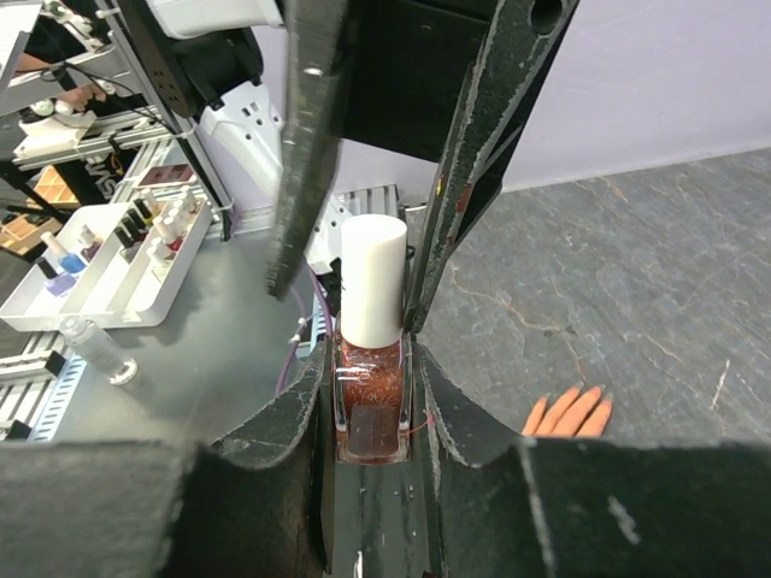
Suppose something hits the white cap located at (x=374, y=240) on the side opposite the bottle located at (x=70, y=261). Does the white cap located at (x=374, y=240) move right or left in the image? Left.
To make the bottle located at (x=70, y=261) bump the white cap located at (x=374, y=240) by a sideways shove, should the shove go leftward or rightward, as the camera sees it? Rightward.
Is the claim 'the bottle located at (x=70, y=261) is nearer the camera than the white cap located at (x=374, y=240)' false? Yes.
